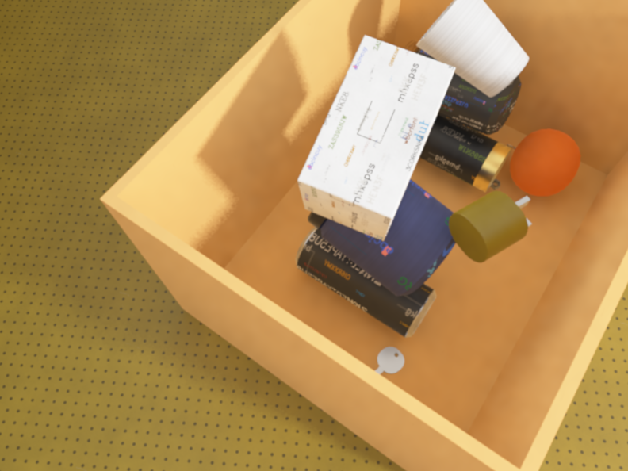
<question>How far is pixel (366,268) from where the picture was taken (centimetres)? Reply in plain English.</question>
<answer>About 44.6 cm.</answer>
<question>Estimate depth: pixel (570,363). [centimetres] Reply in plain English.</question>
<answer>29.4 cm.</answer>
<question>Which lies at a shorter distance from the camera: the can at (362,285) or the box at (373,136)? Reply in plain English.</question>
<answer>The box is closer.</answer>
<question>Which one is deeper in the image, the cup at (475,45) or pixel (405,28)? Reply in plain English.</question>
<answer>Pixel (405,28) is the more distant one.</answer>
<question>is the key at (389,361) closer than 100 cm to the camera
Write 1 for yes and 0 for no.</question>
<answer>1</answer>
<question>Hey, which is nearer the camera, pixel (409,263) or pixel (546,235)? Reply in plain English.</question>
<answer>Pixel (409,263) is the nearer one.</answer>
